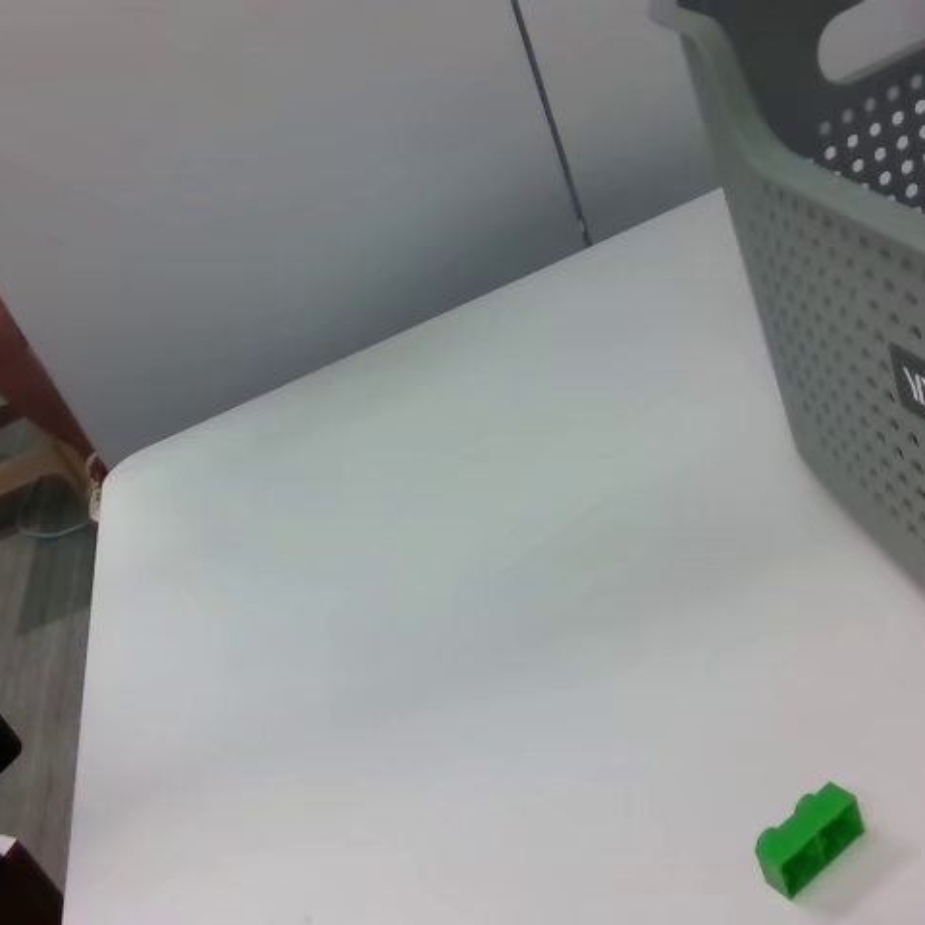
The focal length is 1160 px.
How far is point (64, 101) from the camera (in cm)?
73.7
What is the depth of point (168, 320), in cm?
81.4
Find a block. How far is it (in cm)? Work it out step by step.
Location: (810, 841)
Edges: (766, 877), (853, 795)
Apparent size = √((853 − 766)² + (877 − 795)²) = 120 px
Actual size ≈ 3.4 cm
Depth = focal length × actual size ÷ apparent size = 1160 × 3.4 ÷ 120 = 32.9 cm
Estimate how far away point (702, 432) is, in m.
0.53
